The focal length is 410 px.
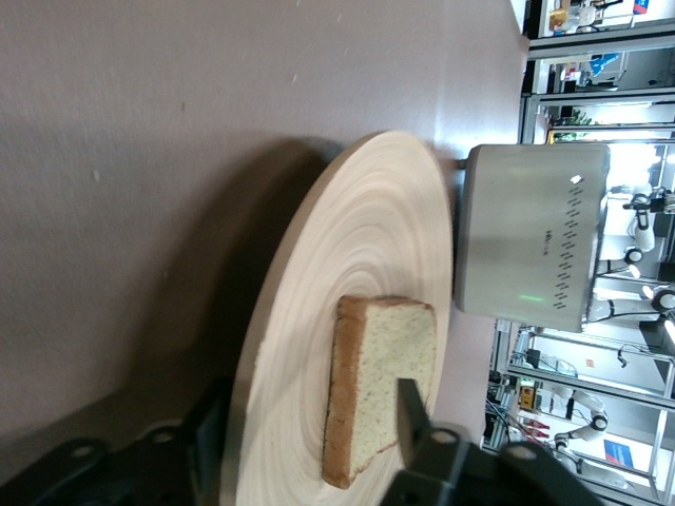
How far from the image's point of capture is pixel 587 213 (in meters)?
0.496

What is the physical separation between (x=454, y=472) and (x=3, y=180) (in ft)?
0.443

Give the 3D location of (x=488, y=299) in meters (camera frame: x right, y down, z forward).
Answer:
(0.207, 0.059, 0.569)

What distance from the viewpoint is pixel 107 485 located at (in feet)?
0.333

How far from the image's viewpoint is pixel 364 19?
26.8cm

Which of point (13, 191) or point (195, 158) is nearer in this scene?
point (13, 191)

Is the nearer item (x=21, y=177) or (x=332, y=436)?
(x=21, y=177)

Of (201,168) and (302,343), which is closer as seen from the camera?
(201,168)

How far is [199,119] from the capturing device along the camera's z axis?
0.159m

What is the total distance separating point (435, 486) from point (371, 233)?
176 millimetres

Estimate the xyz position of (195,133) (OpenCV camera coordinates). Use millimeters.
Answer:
(-56, -48, 158)

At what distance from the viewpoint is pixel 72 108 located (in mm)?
117

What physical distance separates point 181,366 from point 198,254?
4.6cm

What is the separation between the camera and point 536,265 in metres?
0.532

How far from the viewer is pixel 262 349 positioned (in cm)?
13.3

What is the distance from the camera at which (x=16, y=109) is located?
10.6cm

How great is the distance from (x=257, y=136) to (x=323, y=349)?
11.6 cm

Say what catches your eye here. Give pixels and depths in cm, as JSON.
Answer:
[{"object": "plate", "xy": [348, 242], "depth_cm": 22.7}, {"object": "bread", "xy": [390, 369], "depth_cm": 26.1}]
